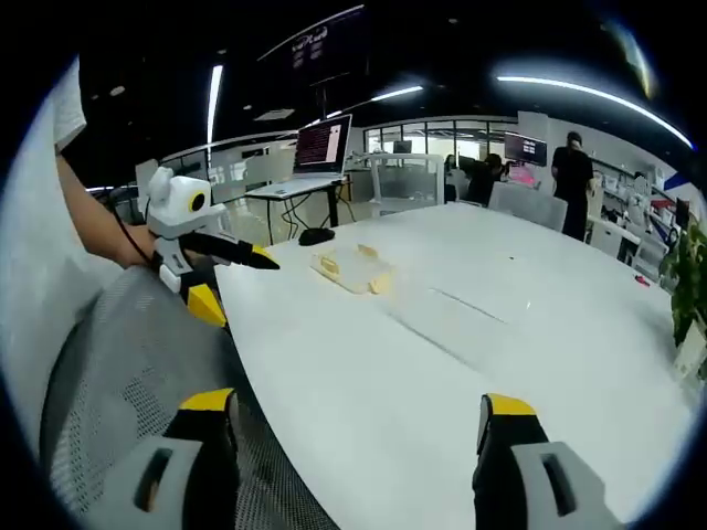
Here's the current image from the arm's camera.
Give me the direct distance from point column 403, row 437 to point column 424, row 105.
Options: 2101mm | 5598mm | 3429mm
5598mm

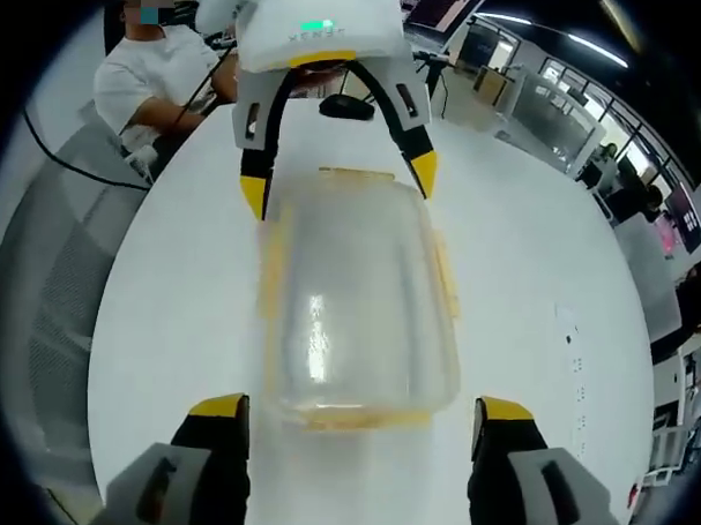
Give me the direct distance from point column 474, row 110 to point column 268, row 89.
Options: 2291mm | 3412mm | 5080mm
3412mm

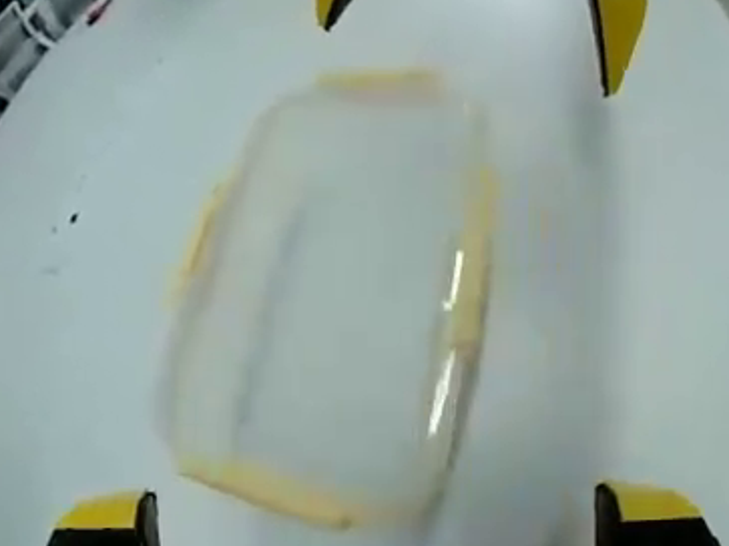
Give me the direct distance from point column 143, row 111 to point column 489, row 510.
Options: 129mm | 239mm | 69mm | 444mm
444mm

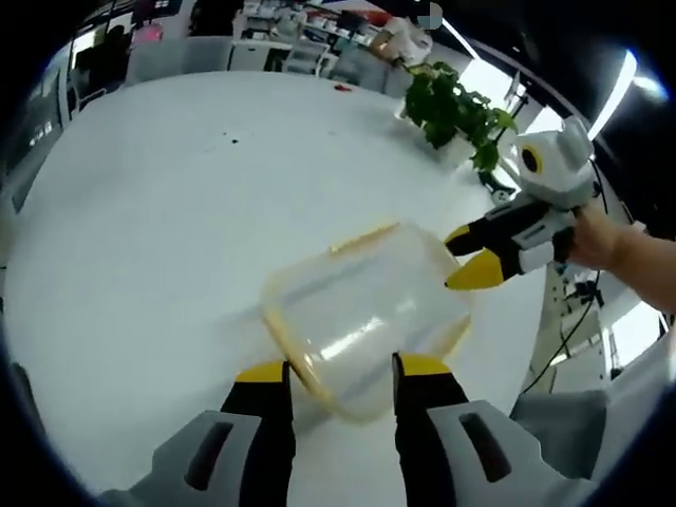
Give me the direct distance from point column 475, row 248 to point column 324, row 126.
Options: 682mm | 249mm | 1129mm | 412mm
412mm

